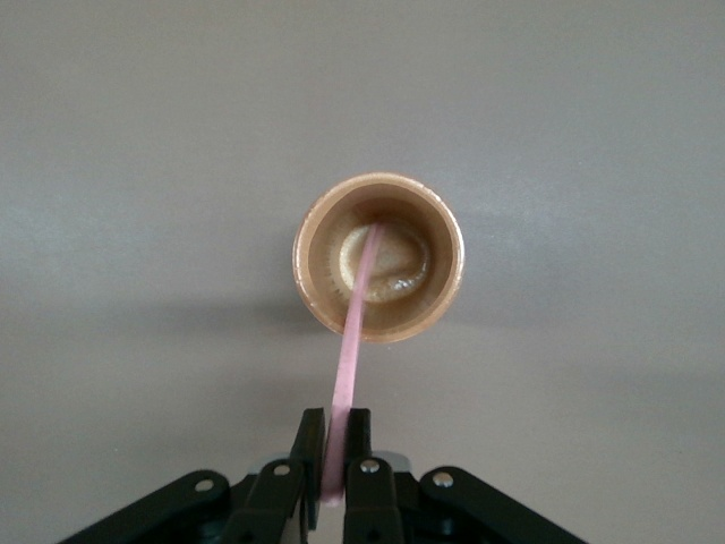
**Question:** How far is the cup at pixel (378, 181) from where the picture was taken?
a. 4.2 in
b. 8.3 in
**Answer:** b.

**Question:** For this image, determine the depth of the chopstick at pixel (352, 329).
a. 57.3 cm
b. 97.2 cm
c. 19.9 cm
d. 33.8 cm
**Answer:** c.

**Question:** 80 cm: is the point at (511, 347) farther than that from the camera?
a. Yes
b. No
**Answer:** b.

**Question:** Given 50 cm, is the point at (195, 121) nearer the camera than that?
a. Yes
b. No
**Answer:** a.

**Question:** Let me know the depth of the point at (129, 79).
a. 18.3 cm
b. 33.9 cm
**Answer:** b.

